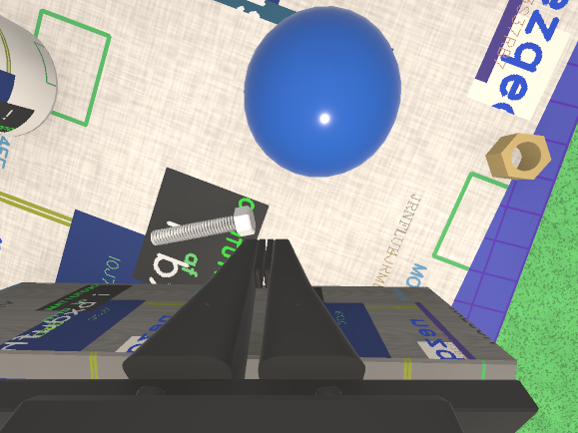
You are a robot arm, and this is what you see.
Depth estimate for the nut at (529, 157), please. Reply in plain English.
Maybe 4.6 inches.

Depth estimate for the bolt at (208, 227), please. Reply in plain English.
Maybe 4.9 inches.

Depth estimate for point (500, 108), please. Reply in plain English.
Maybe 4.7 inches.

